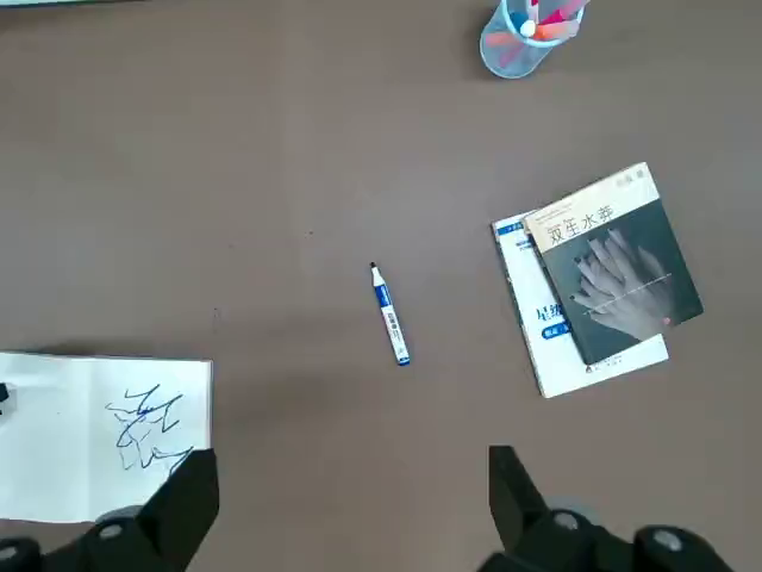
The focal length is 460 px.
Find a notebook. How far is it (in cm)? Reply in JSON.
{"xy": [607, 243], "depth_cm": 57.4}
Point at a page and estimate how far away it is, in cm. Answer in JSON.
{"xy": [149, 414], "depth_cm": 58.4}
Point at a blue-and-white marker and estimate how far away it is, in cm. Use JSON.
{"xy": [379, 285], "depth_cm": 58.1}
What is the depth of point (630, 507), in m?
0.62
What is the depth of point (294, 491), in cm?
60.2
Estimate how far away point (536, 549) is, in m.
0.09
